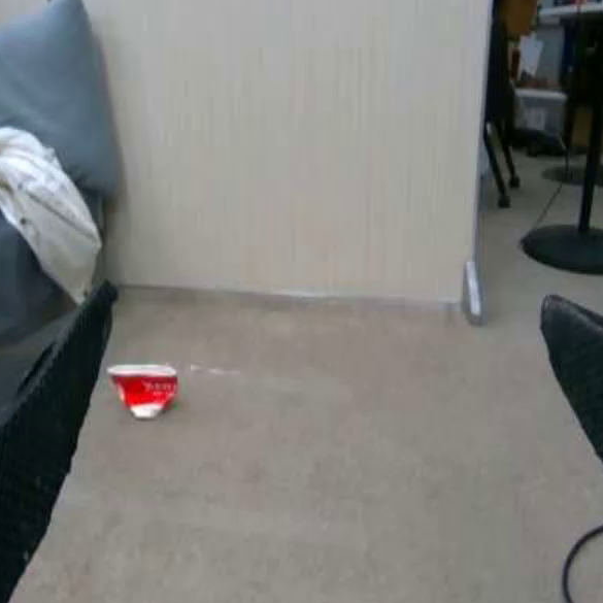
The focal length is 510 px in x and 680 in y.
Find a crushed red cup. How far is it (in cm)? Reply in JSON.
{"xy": [146, 388], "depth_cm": 110.5}
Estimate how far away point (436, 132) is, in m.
1.41
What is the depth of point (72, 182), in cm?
149.0
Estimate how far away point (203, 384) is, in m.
1.20
